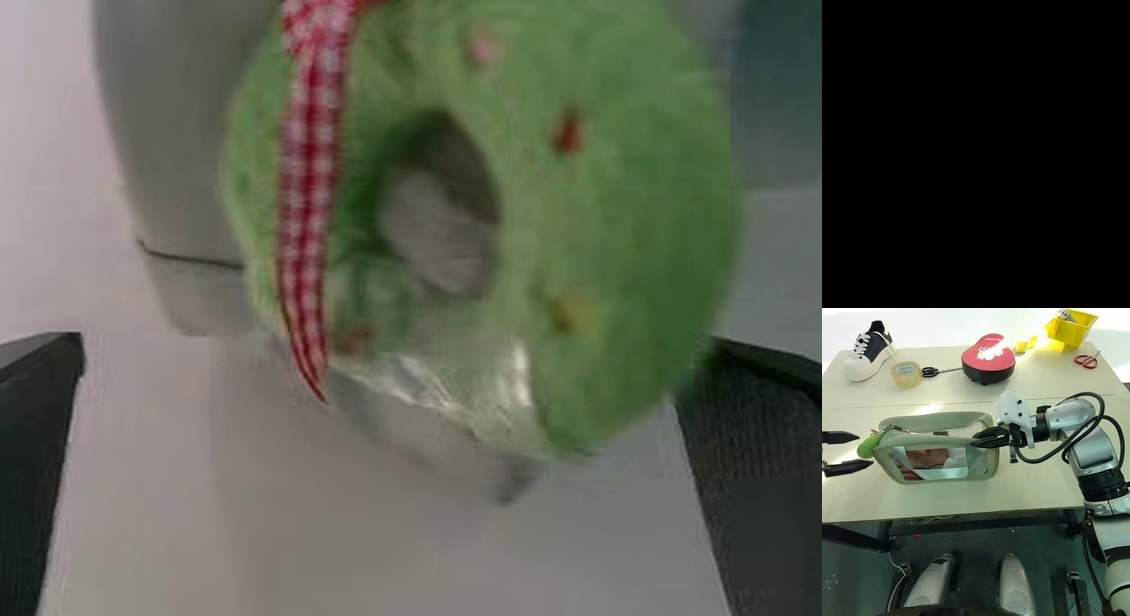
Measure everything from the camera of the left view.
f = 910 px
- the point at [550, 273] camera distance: 0.08 metres
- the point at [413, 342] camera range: 0.10 metres
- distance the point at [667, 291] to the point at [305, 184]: 0.04 metres
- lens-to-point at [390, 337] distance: 0.10 metres
